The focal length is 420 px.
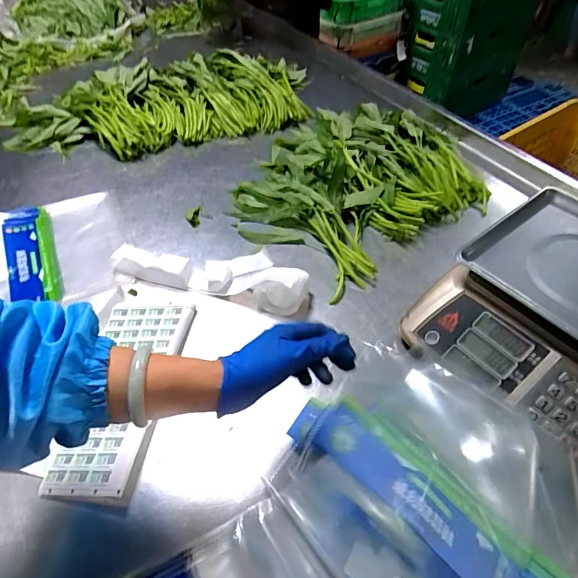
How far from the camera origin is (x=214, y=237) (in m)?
0.778

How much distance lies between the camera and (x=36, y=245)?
2.471ft

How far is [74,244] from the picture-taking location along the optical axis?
76.5 centimetres

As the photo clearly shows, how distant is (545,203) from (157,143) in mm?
776

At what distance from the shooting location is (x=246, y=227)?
0.786m

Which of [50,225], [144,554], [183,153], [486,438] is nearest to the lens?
[144,554]

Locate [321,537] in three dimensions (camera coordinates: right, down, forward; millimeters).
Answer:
(34, 258, 438)

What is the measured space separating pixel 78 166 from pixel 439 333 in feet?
2.706

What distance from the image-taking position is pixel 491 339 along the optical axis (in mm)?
541

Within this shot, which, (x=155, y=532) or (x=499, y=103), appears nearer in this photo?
(x=155, y=532)

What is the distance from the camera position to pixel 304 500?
1.510 ft

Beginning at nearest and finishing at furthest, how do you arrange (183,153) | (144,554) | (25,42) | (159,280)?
(144,554) < (159,280) < (183,153) < (25,42)

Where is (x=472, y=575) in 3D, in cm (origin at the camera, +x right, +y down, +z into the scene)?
(17.2, 26.8, 39.5)

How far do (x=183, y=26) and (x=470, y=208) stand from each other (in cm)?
121.1

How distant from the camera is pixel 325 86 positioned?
1235 millimetres

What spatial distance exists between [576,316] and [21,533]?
71.3cm

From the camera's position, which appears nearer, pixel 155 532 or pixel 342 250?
pixel 155 532

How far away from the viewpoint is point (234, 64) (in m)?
1.041

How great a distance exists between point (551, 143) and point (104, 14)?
154.4cm

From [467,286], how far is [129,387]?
44.6 cm

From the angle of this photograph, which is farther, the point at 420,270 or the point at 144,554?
the point at 420,270

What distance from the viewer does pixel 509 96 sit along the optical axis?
215.6cm

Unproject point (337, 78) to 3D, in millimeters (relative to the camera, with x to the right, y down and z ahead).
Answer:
(139, -601, 1202)
